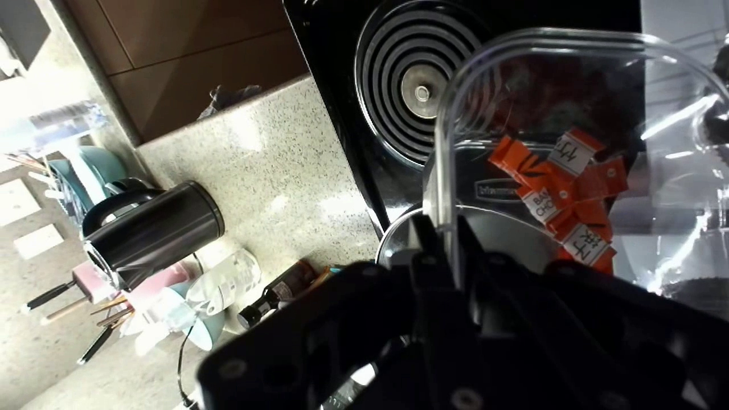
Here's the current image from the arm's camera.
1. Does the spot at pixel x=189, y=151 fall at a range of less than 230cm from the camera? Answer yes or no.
Yes.
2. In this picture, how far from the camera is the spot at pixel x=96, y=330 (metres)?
1.550
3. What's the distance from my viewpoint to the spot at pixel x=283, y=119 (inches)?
25.7
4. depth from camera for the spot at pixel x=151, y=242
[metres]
0.901
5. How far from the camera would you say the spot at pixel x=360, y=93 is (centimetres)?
46.2
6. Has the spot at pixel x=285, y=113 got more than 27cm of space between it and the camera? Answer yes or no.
Yes.
